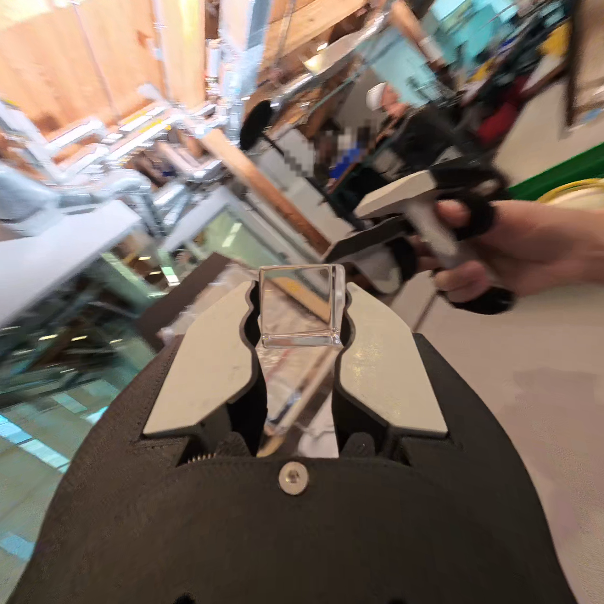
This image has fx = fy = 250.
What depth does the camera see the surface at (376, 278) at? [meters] ~0.23 meters
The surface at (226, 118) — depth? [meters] ~2.80 meters
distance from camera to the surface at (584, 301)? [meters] ~0.36 meters
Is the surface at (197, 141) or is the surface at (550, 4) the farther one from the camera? The surface at (550, 4)
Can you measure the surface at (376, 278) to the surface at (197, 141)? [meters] ~3.95 meters
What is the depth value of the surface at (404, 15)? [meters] ~4.64 meters
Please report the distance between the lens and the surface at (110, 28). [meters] ~2.17 meters
